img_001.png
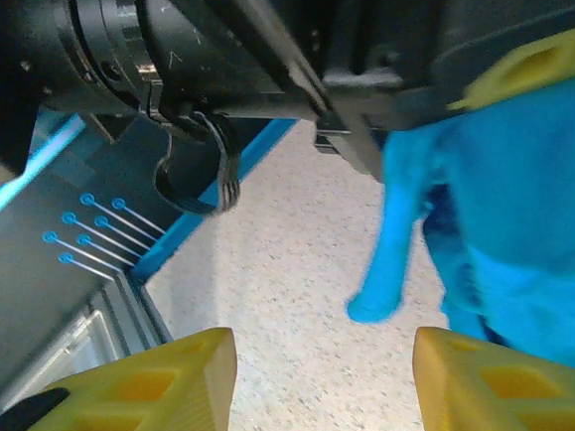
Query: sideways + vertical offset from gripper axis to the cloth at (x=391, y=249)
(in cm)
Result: right by 1.9 centimetres, then up by 1.2 centimetres
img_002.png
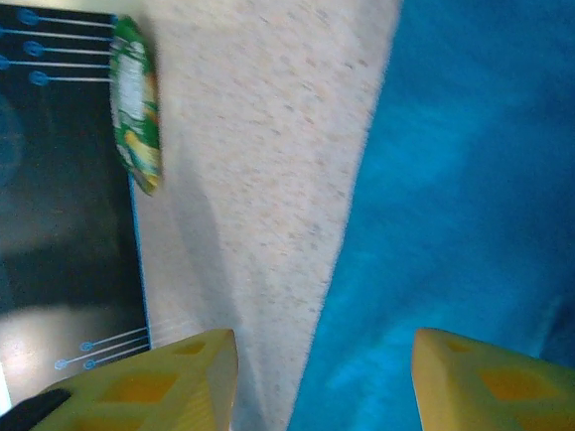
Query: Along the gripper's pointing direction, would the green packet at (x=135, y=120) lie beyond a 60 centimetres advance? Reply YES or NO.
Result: NO
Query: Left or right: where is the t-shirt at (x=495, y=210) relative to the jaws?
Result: right
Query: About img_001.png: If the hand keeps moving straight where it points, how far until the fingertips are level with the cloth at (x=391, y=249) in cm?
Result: about 2.5 centimetres
